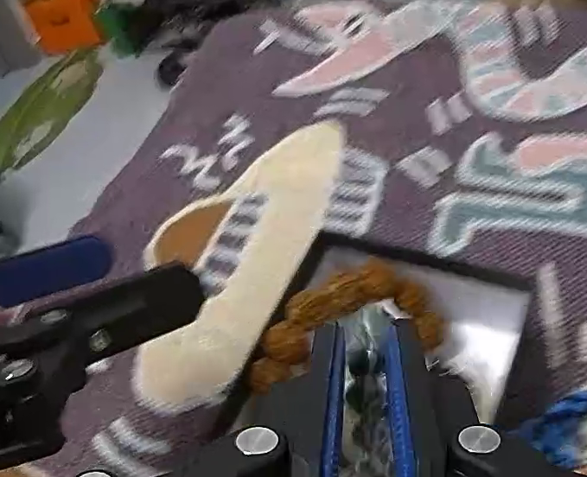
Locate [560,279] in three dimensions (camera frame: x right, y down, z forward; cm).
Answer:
(14.1, 2.4, 25.8)

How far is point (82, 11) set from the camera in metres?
2.14

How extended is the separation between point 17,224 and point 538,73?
1.73m

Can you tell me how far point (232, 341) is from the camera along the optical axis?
29.6cm

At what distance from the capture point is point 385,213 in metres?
0.32

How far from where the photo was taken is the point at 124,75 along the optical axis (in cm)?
202.8

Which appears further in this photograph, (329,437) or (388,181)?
(388,181)

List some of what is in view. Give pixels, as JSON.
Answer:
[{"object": "brown bracelet", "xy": [327, 308]}]

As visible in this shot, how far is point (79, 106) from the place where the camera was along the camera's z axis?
6.540 ft

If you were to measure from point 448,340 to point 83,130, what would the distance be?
1894 millimetres

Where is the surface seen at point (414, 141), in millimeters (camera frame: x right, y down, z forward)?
(81, -65, 349)

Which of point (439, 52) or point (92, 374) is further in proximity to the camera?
point (439, 52)

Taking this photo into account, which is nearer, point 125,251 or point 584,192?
point 584,192

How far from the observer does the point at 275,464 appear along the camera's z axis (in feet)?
0.26

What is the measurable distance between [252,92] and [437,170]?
18.0 cm

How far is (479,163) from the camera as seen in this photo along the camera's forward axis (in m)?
0.32

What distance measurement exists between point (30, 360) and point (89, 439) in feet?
0.71

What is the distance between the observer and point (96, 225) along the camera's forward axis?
37.6cm
